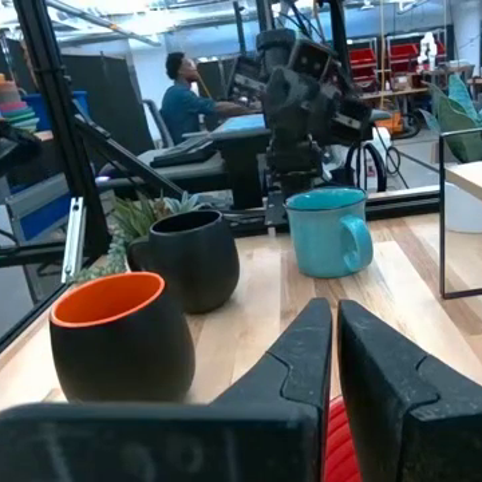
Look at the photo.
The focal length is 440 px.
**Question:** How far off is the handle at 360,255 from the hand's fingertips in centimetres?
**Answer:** Estimated at 44cm.

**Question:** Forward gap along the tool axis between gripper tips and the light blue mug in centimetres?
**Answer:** Around 41cm to go.

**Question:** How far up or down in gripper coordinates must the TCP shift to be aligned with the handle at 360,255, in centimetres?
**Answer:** Shift 15cm down.

